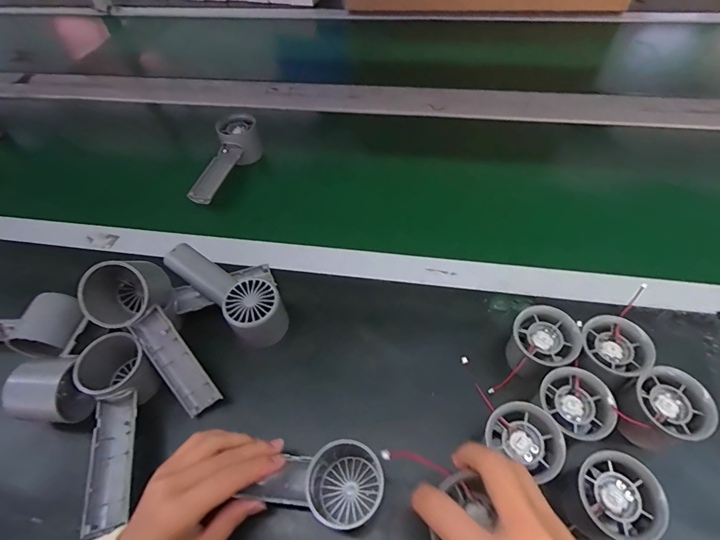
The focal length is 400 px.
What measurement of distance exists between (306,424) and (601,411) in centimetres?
25.5

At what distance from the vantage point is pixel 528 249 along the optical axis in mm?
735

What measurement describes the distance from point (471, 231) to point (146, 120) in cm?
70.2

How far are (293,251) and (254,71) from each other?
0.967 m

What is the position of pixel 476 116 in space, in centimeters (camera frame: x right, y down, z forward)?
(19.1, -25.0, 63.7)

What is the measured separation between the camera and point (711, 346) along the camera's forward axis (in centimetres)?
37.9

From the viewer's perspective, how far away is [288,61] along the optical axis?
126.1 centimetres

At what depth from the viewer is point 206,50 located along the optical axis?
106.0 centimetres

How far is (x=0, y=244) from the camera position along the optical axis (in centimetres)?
52.0

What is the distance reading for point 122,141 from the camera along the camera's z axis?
0.873m

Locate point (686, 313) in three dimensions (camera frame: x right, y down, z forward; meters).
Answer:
(0.339, 0.045, 0.404)

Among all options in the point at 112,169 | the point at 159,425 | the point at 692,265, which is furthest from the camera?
the point at 112,169

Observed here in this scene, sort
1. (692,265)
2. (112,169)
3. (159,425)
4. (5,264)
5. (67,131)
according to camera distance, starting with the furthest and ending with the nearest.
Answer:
1. (112,169)
2. (67,131)
3. (692,265)
4. (5,264)
5. (159,425)

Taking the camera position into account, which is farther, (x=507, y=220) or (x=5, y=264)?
(x=507, y=220)

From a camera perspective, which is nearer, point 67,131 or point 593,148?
point 593,148

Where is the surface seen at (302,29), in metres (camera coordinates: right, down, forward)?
(-0.169, -0.707, 1.154)

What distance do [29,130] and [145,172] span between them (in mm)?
241

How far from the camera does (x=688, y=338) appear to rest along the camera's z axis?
1.270ft

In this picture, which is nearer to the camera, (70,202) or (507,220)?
(507,220)

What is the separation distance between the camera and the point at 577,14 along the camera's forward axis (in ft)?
3.006

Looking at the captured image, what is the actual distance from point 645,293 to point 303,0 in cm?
103.4

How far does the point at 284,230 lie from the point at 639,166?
64.8 cm

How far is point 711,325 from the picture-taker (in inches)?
15.53
